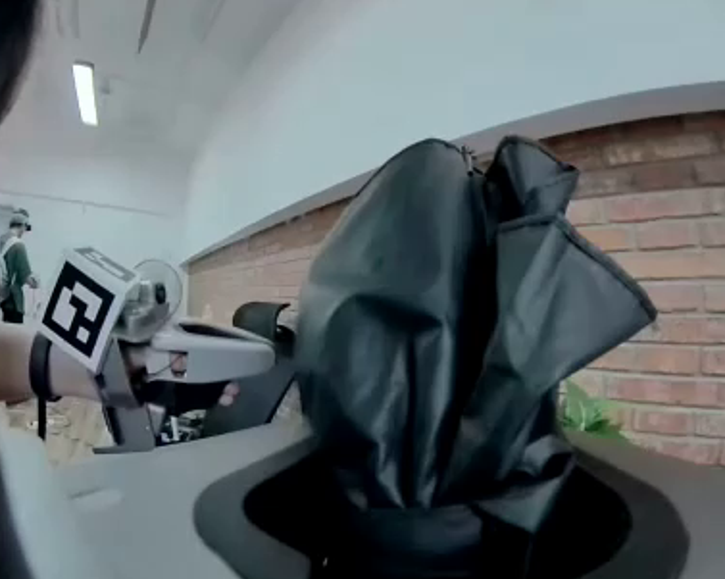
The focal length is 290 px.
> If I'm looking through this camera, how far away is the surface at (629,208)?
approximately 14.8 inches
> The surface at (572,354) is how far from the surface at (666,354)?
approximately 21.5 inches
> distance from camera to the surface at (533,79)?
approximately 15.7 inches
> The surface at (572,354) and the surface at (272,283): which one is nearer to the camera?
the surface at (572,354)
